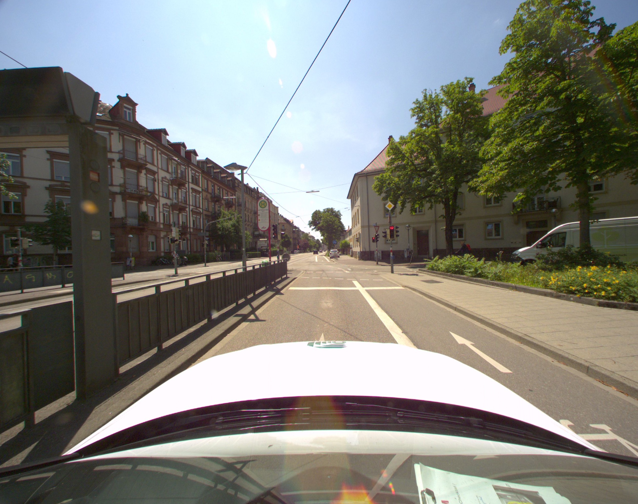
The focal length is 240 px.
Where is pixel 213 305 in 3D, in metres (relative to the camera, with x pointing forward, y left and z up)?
(5.05, 2.33, -1.15)

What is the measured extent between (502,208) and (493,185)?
1699cm

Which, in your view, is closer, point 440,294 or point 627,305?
point 627,305

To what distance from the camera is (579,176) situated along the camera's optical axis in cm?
837

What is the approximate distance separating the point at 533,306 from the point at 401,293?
3541mm

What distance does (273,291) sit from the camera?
8450 mm

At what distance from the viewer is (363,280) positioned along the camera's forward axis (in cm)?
1249

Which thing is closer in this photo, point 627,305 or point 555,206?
point 627,305

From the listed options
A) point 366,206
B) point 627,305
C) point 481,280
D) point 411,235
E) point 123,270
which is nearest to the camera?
point 627,305

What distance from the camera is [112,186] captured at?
8.90 feet

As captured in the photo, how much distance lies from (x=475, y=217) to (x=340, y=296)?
21.5 m

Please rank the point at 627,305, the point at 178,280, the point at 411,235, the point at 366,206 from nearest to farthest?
the point at 178,280 < the point at 627,305 < the point at 411,235 < the point at 366,206

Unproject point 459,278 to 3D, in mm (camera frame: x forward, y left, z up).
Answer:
(10447, -5944, -1193)

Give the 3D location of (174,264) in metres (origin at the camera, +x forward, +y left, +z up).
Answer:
(28.82, 17.97, -1.68)

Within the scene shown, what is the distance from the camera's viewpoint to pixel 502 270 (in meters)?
10.1

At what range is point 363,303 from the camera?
685 centimetres

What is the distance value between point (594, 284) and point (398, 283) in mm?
6262

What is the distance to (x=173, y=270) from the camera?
25.0 metres

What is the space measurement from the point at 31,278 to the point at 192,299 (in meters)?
11.0

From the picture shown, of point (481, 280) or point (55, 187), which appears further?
point (55, 187)

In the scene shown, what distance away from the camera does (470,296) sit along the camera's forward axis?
6.95m

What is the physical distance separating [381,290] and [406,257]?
16.4m

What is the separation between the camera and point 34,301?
26.9 ft
